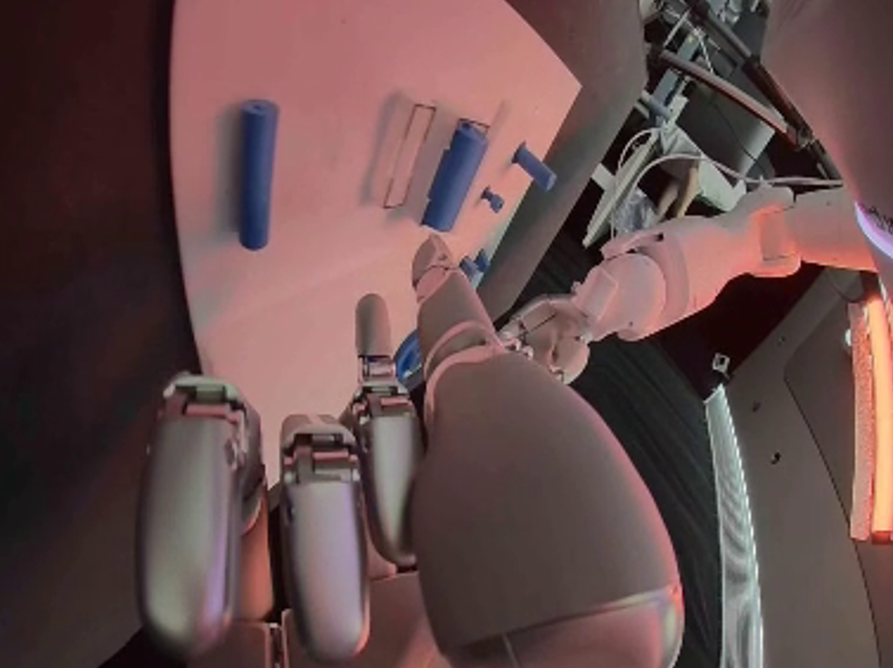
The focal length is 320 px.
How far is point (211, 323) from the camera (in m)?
0.138
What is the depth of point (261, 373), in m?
0.196
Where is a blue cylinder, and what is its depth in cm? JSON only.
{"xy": [261, 117], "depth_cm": 8.7}
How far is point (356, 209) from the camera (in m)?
0.177
